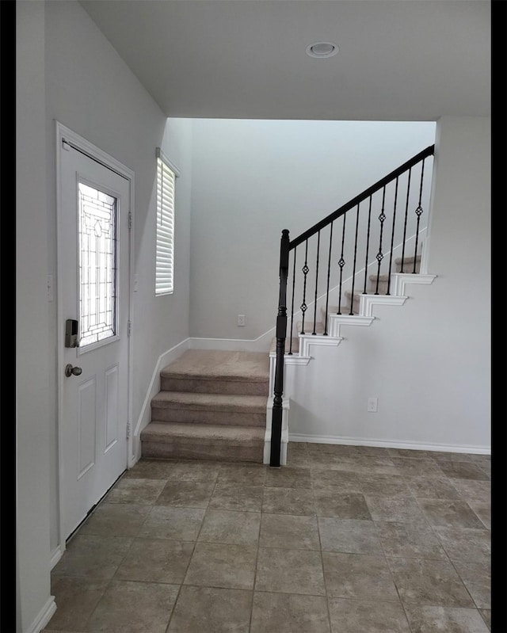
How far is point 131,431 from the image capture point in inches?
129

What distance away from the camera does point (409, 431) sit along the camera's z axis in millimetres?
3887

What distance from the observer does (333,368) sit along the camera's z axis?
3.87 m

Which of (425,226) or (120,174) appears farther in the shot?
(425,226)

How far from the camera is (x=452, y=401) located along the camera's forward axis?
3.83m

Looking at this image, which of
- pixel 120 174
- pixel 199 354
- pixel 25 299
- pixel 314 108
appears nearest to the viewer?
pixel 25 299

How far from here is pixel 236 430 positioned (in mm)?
3625

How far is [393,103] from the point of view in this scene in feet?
11.0

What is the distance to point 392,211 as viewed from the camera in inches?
196

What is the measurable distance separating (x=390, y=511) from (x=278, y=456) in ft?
3.03

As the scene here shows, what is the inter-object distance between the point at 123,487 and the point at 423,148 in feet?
14.9

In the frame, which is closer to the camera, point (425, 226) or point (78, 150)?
point (78, 150)

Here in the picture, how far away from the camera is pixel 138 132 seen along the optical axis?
10.3 ft

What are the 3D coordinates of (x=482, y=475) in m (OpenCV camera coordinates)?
(1.75, 1.22, 3.39)

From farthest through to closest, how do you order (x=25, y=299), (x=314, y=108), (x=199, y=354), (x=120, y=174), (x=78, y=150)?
1. (x=199, y=354)
2. (x=314, y=108)
3. (x=120, y=174)
4. (x=78, y=150)
5. (x=25, y=299)

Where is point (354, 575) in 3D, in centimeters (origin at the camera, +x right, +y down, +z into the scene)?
(50, 128, 219)

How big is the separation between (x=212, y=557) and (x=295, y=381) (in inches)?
72.5

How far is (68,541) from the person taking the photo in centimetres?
238

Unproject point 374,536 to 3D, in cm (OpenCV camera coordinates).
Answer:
(69, 126, 253)

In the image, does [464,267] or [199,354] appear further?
[199,354]

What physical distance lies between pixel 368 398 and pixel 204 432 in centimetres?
146

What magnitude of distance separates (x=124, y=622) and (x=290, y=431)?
2310 mm

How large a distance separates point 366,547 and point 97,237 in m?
2.33
